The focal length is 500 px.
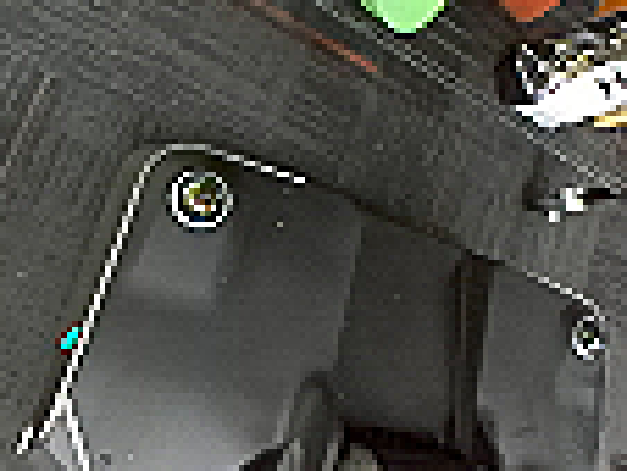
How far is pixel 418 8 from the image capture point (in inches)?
23.17

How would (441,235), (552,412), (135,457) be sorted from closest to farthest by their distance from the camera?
(135,457) < (552,412) < (441,235)

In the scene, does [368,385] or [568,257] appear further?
[568,257]

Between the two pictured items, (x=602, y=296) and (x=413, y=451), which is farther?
(x=602, y=296)

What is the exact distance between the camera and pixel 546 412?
598 millimetres

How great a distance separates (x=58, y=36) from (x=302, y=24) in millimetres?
340

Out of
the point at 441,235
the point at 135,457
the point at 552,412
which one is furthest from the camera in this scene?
the point at 441,235

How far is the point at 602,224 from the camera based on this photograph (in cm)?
104.2

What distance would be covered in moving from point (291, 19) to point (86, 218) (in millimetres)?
425

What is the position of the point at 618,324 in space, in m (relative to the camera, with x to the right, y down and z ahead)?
(0.689, 0.200, 1.055)

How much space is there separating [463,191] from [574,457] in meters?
0.481

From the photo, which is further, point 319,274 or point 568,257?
point 568,257

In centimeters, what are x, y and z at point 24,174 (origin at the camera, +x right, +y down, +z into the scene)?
(-35.3, -7.4, 65.0)

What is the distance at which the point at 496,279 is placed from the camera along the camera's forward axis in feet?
1.963

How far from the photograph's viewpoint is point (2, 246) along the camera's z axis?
2.080ft

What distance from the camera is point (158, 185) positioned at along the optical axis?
0.447 meters

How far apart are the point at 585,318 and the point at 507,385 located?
6.52 inches

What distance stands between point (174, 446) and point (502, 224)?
73.5 cm

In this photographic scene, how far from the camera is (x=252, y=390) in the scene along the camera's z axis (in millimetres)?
452

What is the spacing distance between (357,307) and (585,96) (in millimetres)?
425

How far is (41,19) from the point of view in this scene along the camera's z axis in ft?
2.191

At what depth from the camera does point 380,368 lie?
0.541 meters

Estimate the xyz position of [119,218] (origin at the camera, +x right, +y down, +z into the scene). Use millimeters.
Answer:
(-169, -14, 454)
